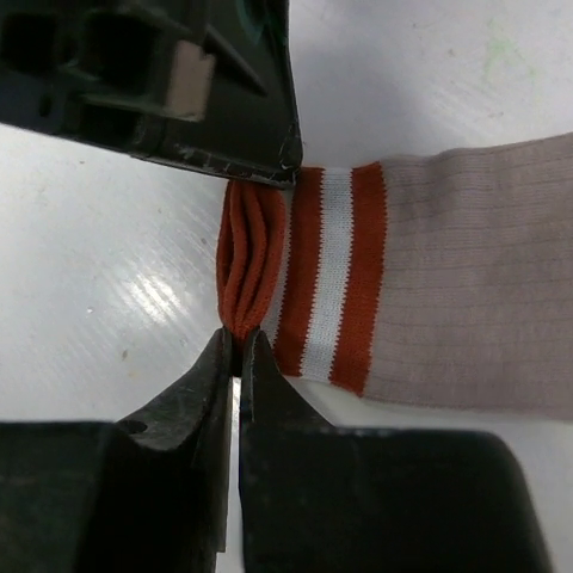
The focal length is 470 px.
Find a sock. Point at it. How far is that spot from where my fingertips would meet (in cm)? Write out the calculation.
Where the fingertips would meet: pixel (241, 342), depth ≈ 14.9 cm
Sock: pixel (454, 279), depth ≈ 14.3 cm
Ahead = object depth - fingertip depth = 14.3 - 14.9 = -0.6 cm
Right of the fingertips ≈ 6.5 cm
Down from the fingertips ≈ -2.0 cm
Distance = √(ahead² + right² + down²) = √((-0.6)² + 6.5² + (-2.0)²) = 6.8 cm
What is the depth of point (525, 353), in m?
0.14
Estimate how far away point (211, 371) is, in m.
0.10
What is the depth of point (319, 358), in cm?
15.0
